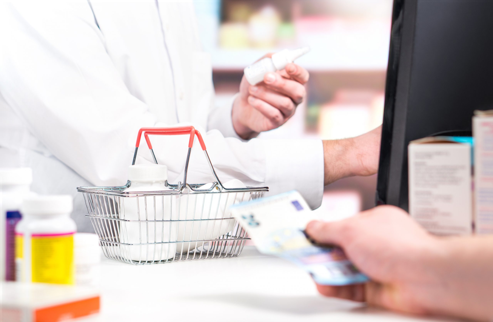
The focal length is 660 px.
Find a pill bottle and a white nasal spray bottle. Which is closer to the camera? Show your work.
Pill bottle: pixel (148, 212), depth ≈ 72.9 cm
White nasal spray bottle: pixel (272, 64), depth ≈ 92.6 cm
Comparison: 72.9 < 92.6
Answer: pill bottle
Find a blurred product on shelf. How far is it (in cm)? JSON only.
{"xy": [441, 184], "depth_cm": 58.4}
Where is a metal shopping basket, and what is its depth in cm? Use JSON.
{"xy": [168, 215], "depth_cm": 75.4}
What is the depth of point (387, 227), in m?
0.534
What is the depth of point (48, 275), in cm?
54.9
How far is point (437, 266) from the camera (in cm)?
50.6
